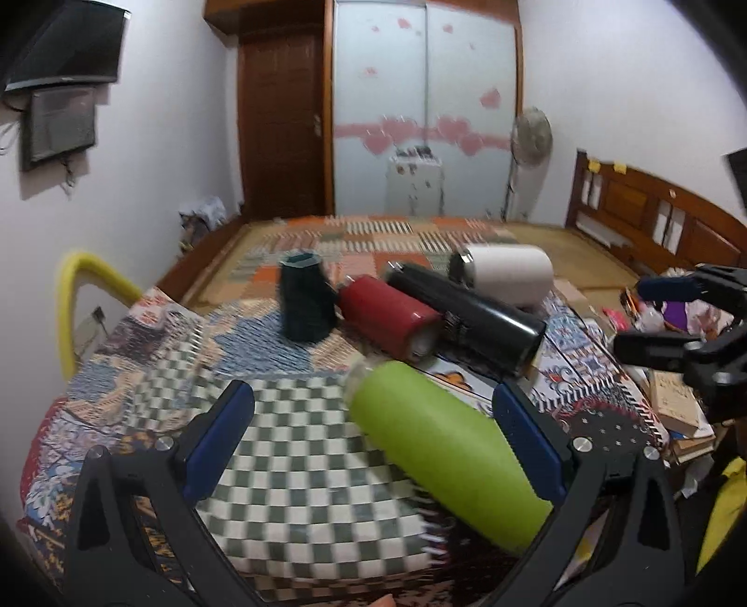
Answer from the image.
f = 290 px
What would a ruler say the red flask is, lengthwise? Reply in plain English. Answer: Based on the photo, the length of the red flask is estimated at 0.12 m.
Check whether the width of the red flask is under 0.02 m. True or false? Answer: False.
